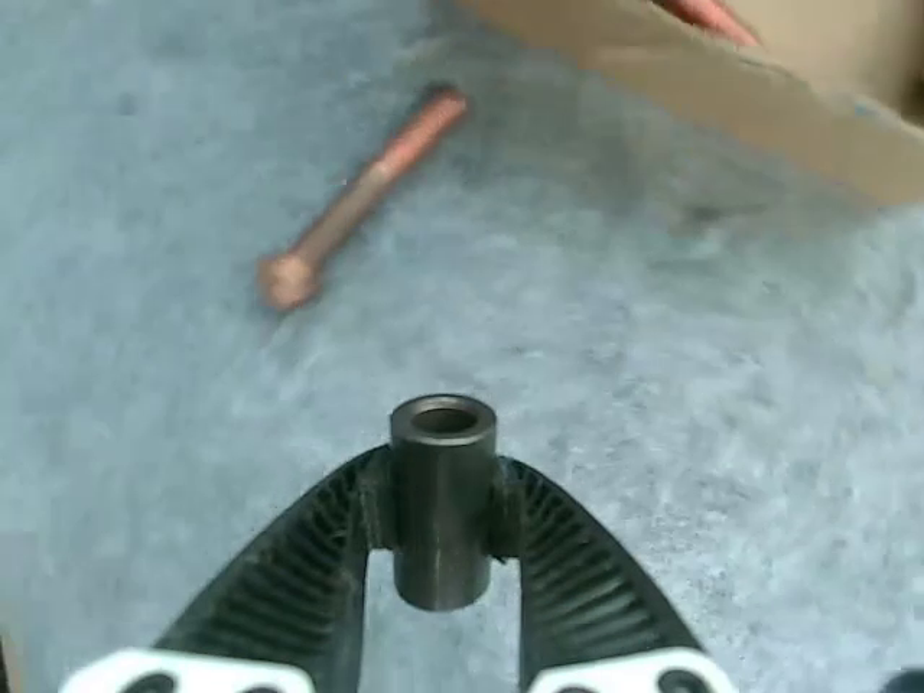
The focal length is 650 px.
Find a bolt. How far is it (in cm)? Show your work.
Location: (361, 195)
Opposite edges: (266, 300), (464, 96)
Span in the image = √((464 − 266)² + (300 − 96)²) = 284 px
Physical span ≈ 7.9 cm
Distance from the camera = focal length × physical span ÷ span in the image = 650 × 7.9 ÷ 284 = 18.1 cm
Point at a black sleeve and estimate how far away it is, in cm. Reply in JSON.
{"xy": [441, 507], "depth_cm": 11.0}
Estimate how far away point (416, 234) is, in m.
0.189
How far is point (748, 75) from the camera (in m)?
0.139
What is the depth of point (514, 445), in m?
0.191
